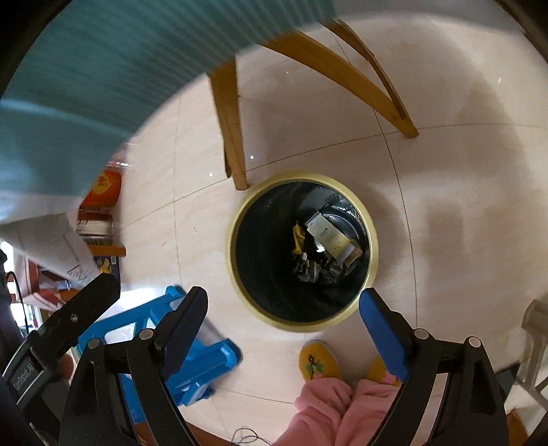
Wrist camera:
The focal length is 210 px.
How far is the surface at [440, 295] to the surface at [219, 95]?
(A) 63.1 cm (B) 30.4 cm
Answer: (A) 63.1 cm
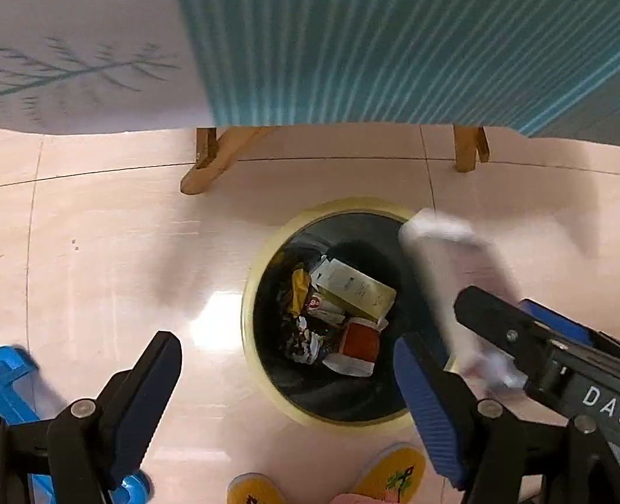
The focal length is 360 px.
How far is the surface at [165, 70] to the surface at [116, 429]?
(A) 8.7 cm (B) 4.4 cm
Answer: (A) 8.7 cm
